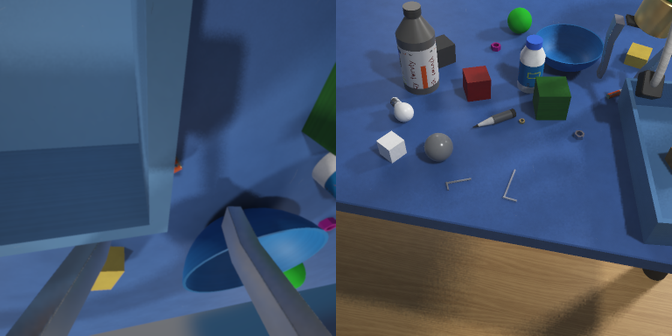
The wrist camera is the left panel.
left/right distance from the fingertips to the bowl
A rough figure will do.
Answer: 133 mm to the right
left/right distance from the fingertips to the nut
A rough figure will do.
Answer: 219 mm to the right
How far does the TCP still need to travel forward to reach the level of the bowl? A rough figure will do.
Answer: approximately 54 mm
Robot self-check: advance 40 mm in gripper direction; still short of the nut?
Answer: yes
